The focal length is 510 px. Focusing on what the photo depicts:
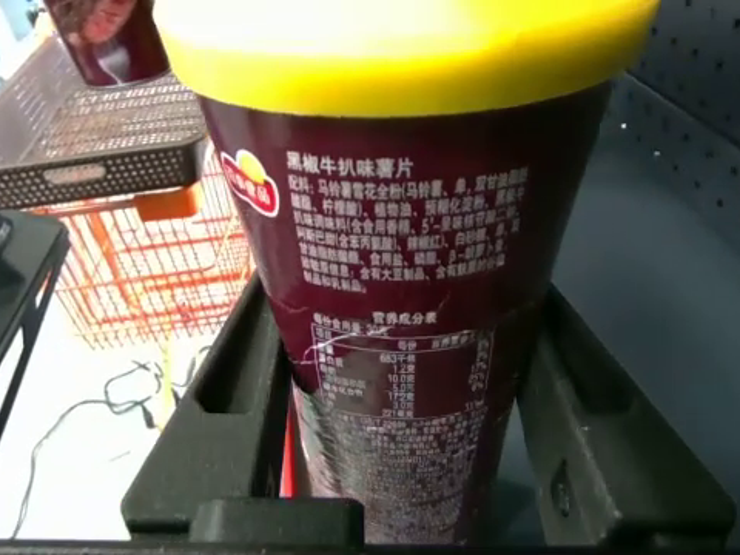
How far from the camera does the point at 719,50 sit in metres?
0.352

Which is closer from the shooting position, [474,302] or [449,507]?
[474,302]

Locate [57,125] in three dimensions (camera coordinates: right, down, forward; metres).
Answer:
(-0.557, -0.271, 0.895)

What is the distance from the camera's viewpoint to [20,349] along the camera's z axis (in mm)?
438

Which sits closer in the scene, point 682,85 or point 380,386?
point 380,386

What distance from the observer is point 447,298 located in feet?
0.240

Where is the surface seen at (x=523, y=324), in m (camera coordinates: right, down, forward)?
(0.026, 0.008, 0.087)

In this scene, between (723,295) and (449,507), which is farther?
(723,295)

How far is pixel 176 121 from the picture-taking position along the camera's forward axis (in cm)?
85.2

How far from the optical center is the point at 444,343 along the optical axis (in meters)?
0.080

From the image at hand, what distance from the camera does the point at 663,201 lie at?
0.407 m

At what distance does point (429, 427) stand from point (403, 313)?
3.0 cm

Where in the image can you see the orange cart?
(165, 278)

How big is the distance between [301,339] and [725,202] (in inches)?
15.22

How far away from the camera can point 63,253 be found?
0.526 m

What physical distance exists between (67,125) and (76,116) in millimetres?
38

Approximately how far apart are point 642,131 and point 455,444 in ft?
1.412

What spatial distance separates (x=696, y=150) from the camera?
0.384 meters
